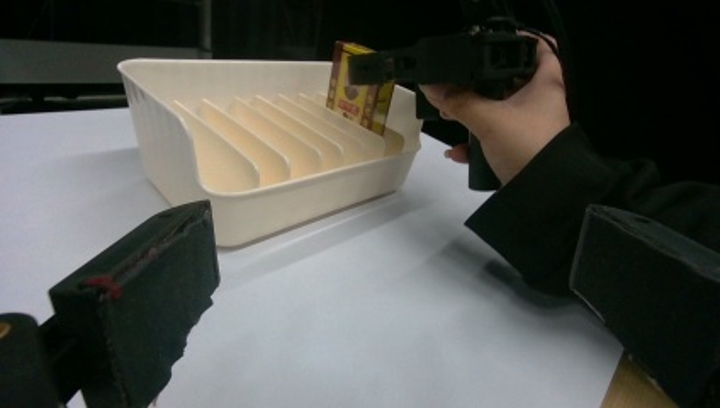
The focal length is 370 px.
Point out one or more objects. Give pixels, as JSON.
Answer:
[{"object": "box", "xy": [355, 90]}]

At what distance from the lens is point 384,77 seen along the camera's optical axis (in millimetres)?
272

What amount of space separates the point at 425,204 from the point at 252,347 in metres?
0.226

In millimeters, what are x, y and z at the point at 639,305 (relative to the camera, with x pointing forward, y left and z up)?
(70, -53, -19)

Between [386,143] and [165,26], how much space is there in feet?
6.099

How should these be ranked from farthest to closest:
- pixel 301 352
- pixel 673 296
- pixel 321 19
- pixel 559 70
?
pixel 321 19
pixel 559 70
pixel 301 352
pixel 673 296

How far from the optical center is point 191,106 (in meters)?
0.309

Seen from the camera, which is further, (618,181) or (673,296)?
(618,181)

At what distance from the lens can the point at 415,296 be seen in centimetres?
25.5

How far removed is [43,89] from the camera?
65.90 inches

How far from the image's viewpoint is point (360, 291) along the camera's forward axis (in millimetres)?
249

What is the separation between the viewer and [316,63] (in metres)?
0.393

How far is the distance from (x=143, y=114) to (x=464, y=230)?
0.276 m

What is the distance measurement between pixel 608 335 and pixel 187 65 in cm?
38.1

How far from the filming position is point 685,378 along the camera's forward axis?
2.45 inches

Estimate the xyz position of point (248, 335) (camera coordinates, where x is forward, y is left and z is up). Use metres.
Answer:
(0.203, 0.061, -0.072)

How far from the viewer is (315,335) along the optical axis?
21.1cm

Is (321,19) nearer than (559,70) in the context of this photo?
No
